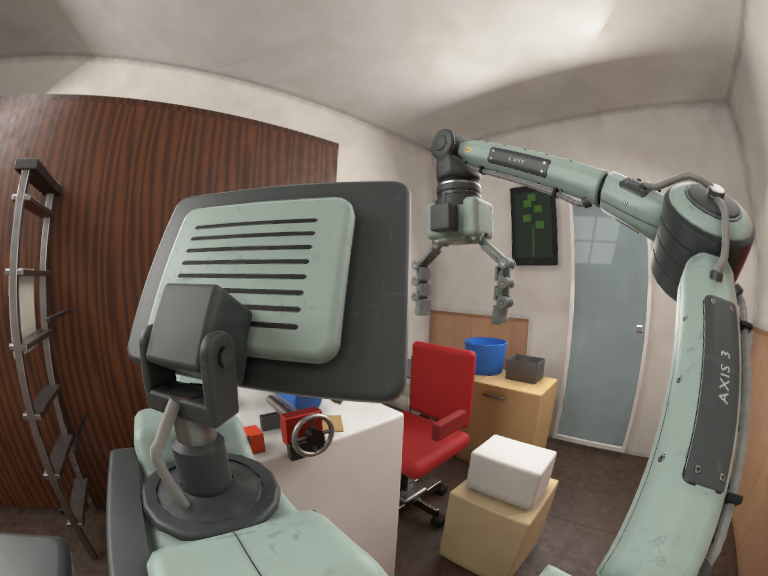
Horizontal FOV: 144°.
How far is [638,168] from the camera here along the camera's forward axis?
154.8 cm

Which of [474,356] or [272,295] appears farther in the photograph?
[474,356]

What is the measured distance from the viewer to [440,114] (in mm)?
2188

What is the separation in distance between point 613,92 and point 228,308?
2517mm

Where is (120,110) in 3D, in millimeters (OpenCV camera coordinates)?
(-1312, -884, 932)

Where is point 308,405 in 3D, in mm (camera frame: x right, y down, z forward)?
(-215, 334, 809)

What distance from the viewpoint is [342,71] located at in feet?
5.388

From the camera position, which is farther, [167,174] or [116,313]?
[167,174]

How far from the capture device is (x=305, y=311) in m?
0.195

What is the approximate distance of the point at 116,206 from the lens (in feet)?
3.311

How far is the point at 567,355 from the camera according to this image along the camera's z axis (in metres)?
1.936

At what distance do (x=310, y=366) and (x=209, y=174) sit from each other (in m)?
1.551

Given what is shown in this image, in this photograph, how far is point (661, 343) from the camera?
1468 mm

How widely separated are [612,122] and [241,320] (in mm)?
2680

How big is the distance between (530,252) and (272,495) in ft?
7.984

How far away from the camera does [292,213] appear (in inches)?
9.08

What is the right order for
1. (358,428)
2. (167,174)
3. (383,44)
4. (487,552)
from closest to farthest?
(358,428), (487,552), (167,174), (383,44)

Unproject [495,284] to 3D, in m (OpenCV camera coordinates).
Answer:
(0.953, -0.030, 2.500)

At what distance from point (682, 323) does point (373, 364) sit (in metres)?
0.199

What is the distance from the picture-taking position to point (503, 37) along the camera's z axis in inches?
47.31

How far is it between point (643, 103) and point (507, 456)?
98.62 inches

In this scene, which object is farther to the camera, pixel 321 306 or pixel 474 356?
pixel 474 356

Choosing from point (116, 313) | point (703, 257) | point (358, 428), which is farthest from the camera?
point (116, 313)
